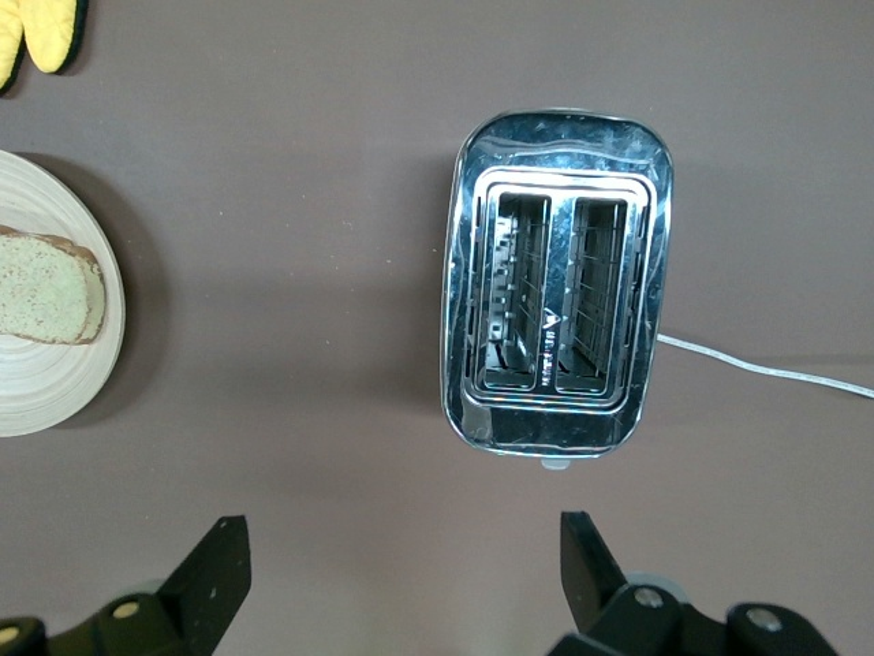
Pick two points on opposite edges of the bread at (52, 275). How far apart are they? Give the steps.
Physical size ≈ 11.0 cm
Edge pixels: (52, 235), (52, 343)
Size in pixels = 343 - 235 = 108 px
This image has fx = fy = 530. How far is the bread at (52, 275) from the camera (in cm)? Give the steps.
Distance from the camera = focal length × physical size / size in pixels = 530 × 11.0 / 108 = 54.0 cm
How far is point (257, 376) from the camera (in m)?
0.582
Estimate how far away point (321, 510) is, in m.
0.612
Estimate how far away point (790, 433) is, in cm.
57.2
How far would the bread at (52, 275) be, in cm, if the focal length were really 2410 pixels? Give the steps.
Distance from the camera = focal length × physical size / size in pixels = 2410 × 11.0 / 108 = 245.5 cm
